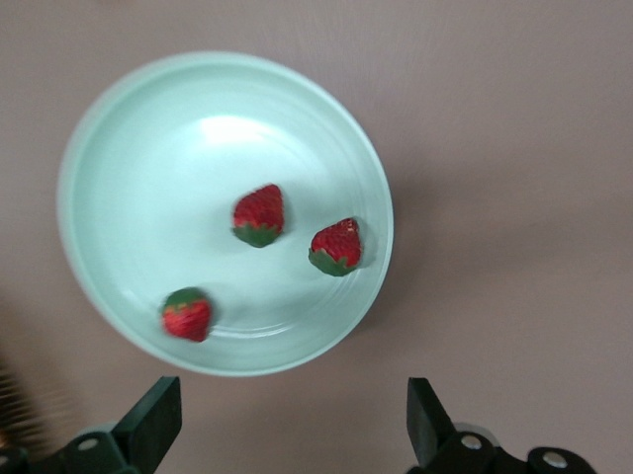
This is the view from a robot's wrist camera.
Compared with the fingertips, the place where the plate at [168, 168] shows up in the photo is higher.
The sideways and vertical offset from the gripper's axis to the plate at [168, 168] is 8.4 centimeters to the left and 10.1 centimeters up.
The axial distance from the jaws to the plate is 8.4 centimeters.
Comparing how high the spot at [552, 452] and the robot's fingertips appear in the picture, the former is lower.
